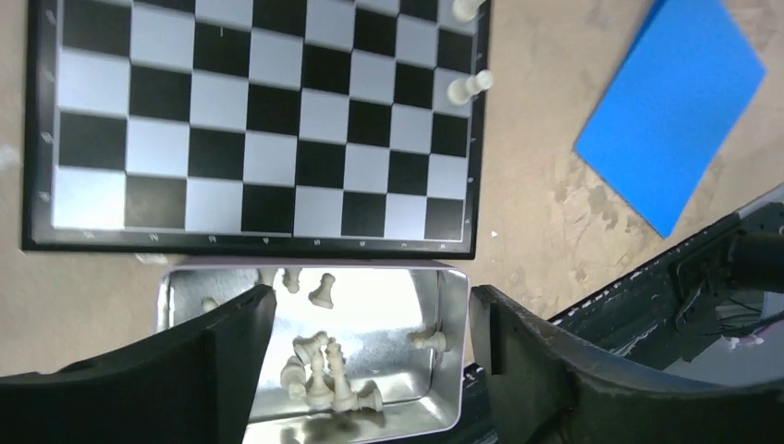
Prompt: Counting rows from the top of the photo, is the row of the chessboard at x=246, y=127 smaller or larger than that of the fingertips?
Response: smaller

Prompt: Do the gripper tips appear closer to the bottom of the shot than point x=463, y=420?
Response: no

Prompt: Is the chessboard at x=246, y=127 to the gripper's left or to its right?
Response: left

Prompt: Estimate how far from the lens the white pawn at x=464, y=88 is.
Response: 289 mm

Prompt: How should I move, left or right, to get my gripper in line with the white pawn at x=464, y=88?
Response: right

